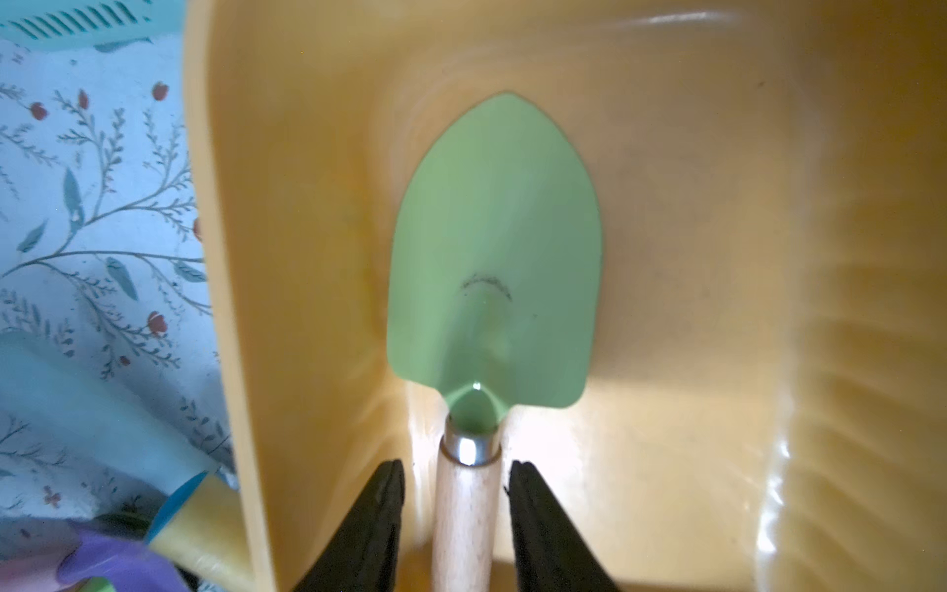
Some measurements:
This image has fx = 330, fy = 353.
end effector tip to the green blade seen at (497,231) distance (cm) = 7.1
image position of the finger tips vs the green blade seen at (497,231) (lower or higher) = lower
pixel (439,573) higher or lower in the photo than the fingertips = lower
